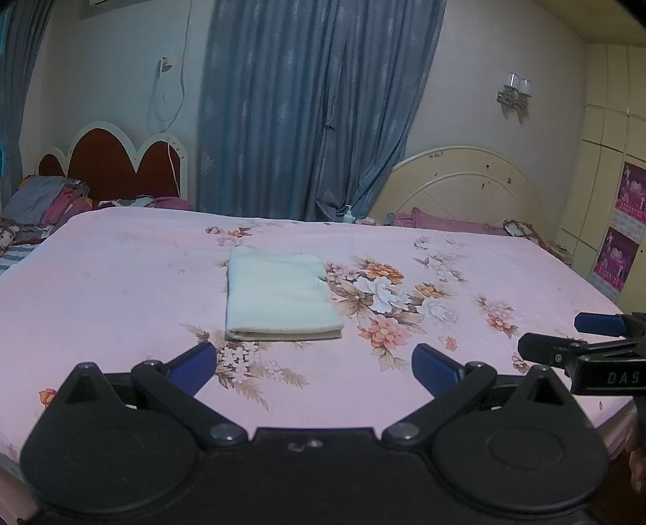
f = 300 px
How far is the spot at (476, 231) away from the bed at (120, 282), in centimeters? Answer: 220.0 cm
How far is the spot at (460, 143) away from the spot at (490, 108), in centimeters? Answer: 41.6 cm
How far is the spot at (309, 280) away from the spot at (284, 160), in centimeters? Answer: 144.6 cm
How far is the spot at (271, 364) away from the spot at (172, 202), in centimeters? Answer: 171.2 cm
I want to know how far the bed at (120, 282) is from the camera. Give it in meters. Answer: 0.513 m
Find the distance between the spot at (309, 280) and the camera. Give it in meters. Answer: 0.564 m
